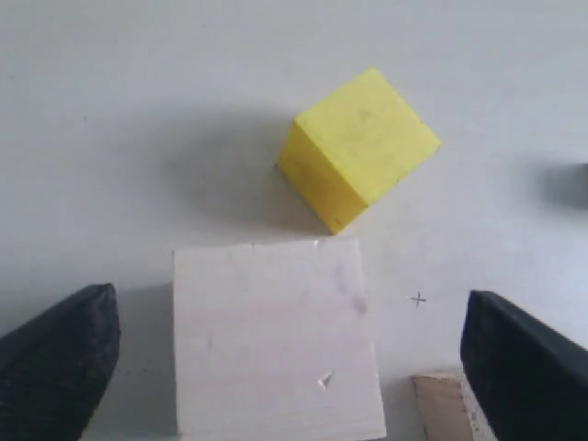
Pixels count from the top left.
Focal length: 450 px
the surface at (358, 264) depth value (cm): 19.5
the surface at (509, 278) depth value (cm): 29.6
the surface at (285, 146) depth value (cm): 26.1
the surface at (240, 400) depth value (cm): 16.9
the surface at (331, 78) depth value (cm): 31.6
